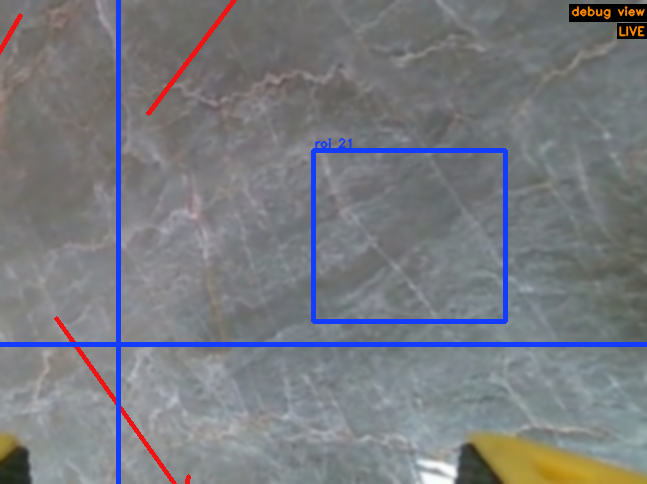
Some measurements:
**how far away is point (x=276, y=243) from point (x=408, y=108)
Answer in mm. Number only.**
41

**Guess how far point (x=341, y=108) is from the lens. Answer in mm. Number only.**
132

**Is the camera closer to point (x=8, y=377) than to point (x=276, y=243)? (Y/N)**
N

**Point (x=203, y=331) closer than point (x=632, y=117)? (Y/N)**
N

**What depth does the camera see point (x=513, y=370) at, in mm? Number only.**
124

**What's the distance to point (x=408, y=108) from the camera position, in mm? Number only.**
124

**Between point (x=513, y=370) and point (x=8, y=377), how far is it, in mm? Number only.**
173

